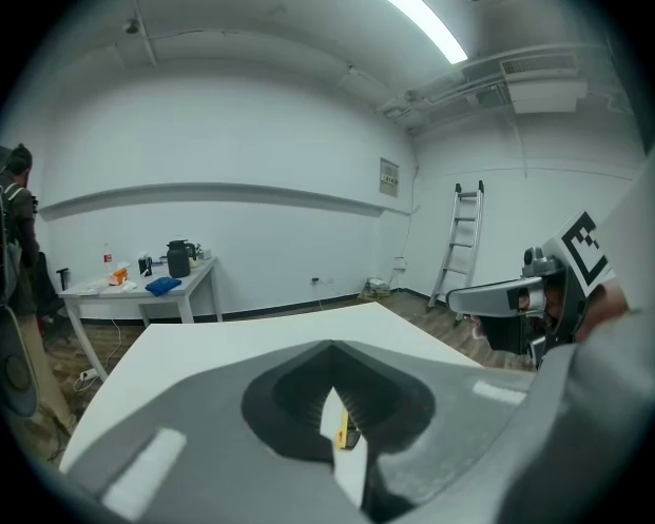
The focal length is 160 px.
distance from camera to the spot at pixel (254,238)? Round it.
Approx. 1.6 metres.
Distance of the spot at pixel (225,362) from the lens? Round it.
Approx. 0.3 metres.
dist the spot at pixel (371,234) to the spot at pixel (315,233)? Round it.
Approx. 0.9 metres.
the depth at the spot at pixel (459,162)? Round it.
Approx. 1.8 metres.
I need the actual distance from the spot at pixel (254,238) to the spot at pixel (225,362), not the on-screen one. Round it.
Approx. 1.5 metres.
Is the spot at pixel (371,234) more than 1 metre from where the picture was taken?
Yep.
